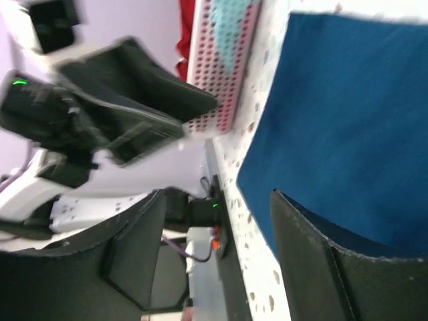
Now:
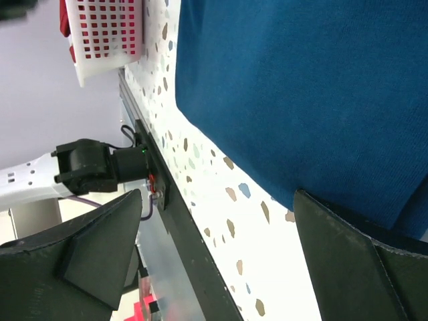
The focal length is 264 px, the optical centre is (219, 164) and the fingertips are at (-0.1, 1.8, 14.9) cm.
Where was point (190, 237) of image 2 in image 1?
[238, 293]
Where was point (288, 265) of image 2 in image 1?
out of view
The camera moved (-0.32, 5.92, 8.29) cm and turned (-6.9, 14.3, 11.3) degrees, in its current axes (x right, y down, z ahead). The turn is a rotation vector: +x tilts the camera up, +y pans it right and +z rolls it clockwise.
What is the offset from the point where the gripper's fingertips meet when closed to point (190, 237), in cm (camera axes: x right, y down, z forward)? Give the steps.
In image 1: (238, 293)
Lens distortion: small, but the shift is too small to rely on once the turn is undone
Depth by eye ≈ 37.9 cm
Right of the camera = (x - centre x) · depth / focal length = (190 - 219) · 37.9 / 264 = -4.2 cm
Down from the camera = (y - centre y) · depth / focal length = (237 - 164) · 37.9 / 264 = 10.5 cm
From the fingertips = (right, down, depth) - fingertips = (-4.2, 10.5, 37.9) - (-0.1, 1.8, 14.9) = (-4.1, 8.7, 23.0) cm
Between the fingers? no
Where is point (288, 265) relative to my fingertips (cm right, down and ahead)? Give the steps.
In image 1: out of view, so can't triangulate
Depth by eye ≈ 19.4 cm
Right of the camera = (x - centre x) · depth / focal length = (288 - 219) · 19.4 / 264 = 5.1 cm
Down from the camera = (y - centre y) · depth / focal length = (265 - 164) · 19.4 / 264 = 7.4 cm
From the fingertips = (right, down, depth) - fingertips = (5.1, 7.4, 19.4) - (-0.1, 1.8, 14.9) = (5.2, 5.6, 4.5) cm
Between the fingers? no
